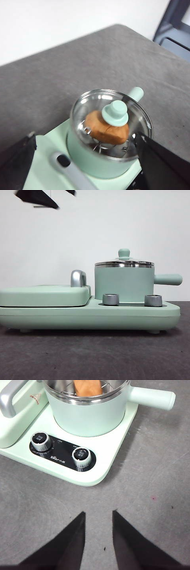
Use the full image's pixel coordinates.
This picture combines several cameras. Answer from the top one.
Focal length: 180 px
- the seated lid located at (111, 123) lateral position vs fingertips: Right: 44 mm.
